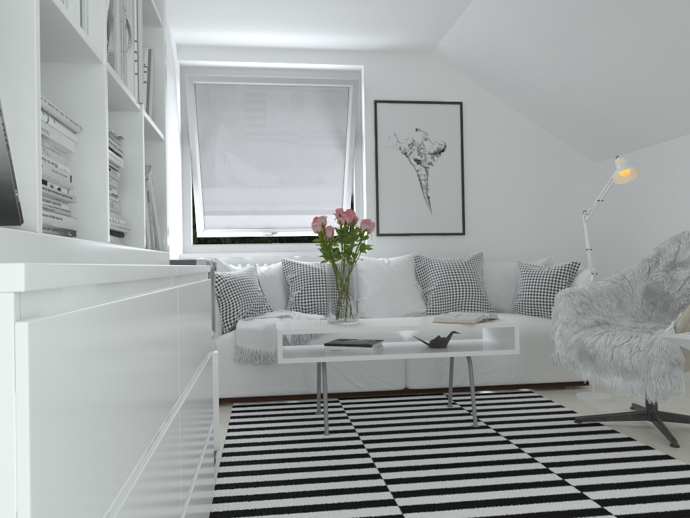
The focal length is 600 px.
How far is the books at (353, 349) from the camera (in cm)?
309.4
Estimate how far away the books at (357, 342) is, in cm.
310.2
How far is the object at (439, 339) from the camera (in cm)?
314.4
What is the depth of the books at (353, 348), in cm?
309.6
